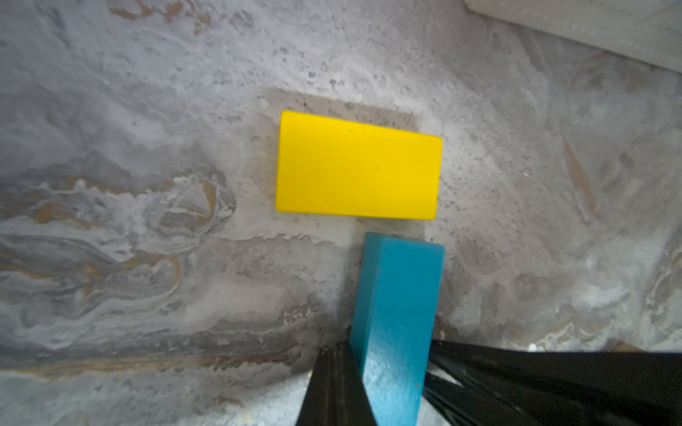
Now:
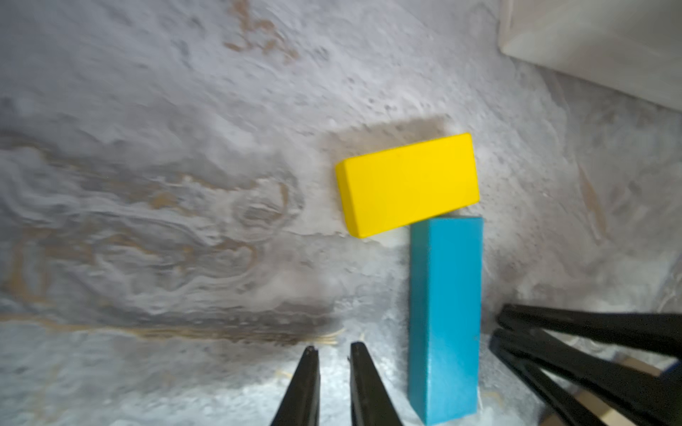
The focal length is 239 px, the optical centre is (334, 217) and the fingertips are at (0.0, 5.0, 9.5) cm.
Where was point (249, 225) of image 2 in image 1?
[167, 234]
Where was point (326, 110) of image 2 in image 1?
[255, 89]
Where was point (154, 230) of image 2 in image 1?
[43, 249]
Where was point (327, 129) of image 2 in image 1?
[257, 111]
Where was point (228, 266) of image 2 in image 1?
[146, 284]
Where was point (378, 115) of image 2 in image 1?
[321, 92]
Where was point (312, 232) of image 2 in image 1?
[248, 236]
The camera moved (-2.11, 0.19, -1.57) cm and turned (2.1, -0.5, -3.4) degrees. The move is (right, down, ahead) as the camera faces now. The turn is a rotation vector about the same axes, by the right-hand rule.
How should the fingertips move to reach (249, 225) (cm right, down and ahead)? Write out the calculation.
Same point in image 1: (167, 234)
Lens distortion: small
With the camera's turn undone = (167, 234) rotated by (-2.1, 0.5, 3.4) degrees = (169, 233)
Parallax in x = 169 - 249 = -80 px
Pixels from centre = 169 - 334 = -165 px
Depth = (focal length * move right - pixels from centre * move ahead) / parallax = (239 * (-2.11) - (-165) * (-1.57)) / (-80) = (-504.29 - 259.05) / (-80) = -763.34 / (-80) = 9.5 cm
Right of the camera = (x - centre x) * depth / focal length = (249 - 334) * 9.5 / 239 = -3.4 cm
Down from the camera = (y - centre y) * depth / focal length = (225 - 217) * 9.5 / 239 = 0.3 cm
From the fingertips = (right, down, depth) - fingertips = (-3.4, 0.3, 9.5) - (0.0, 5.0, 9.5) = (-3.4, -4.7, 0.0) cm
Between the fingers? no
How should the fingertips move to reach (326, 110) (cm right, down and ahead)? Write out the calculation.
Same point in image 1: (255, 89)
Lens distortion: small
With the camera's turn undone = (255, 89) rotated by (-2.1, 0.5, 3.4) degrees = (266, 96)
Parallax in x = 266 - 326 = -60 px
Pixels from centre = 266 - 334 = -68 px
Depth = (focal length * move right - pixels from centre * move ahead) / parallax = (239 * (-2.11) - (-68) * (-1.57)) / (-60) = (-504.29 - 106.76) / (-60) = -611.05 / (-60) = 10.2 cm
Right of the camera ~ -0.3 cm
Down from the camera ~ -4.3 cm
From the fingertips = (right, down, depth) - fingertips = (-0.3, -4.3, 10.2) - (0.0, 5.0, 9.5) = (-0.3, -9.3, 0.7) cm
Between the fingers? no
